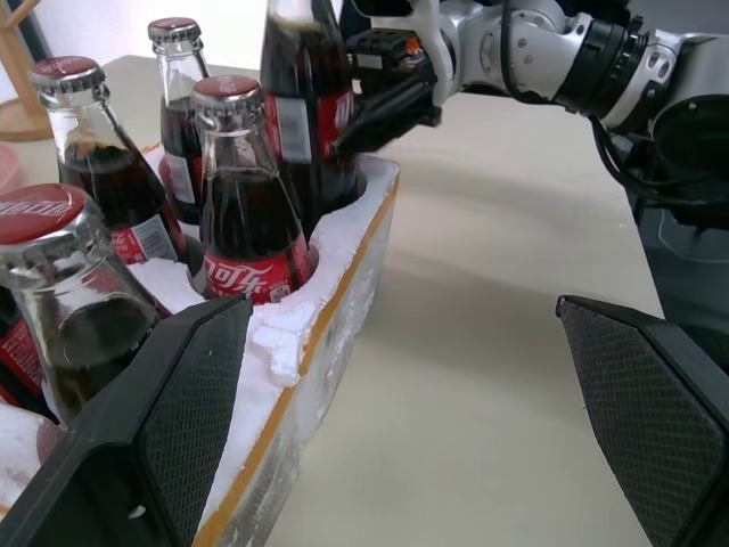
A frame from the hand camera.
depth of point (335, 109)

Around 240 millimetres.

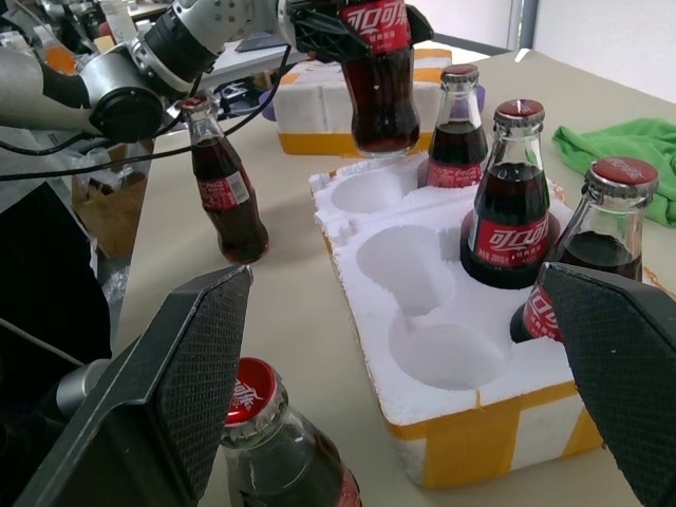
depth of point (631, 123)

Around 528 millimetres.

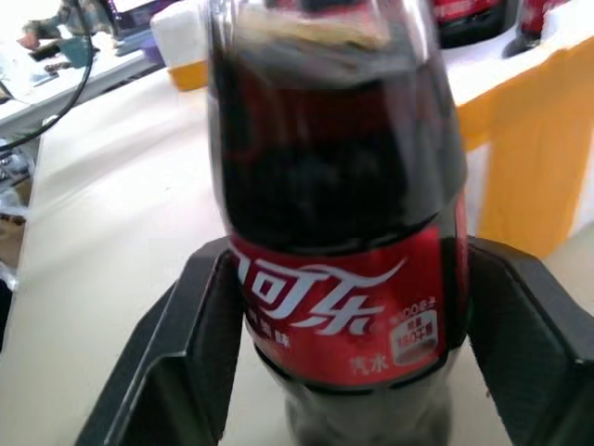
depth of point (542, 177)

Around 132 millimetres.

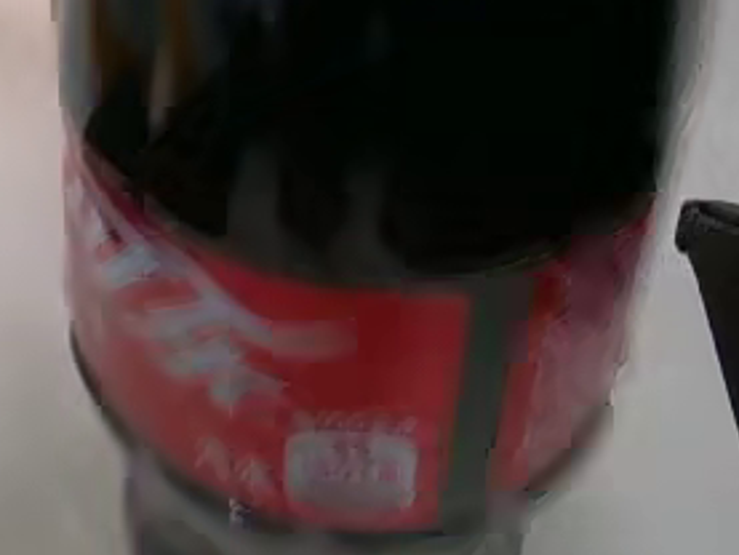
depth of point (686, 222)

Around 108 millimetres.

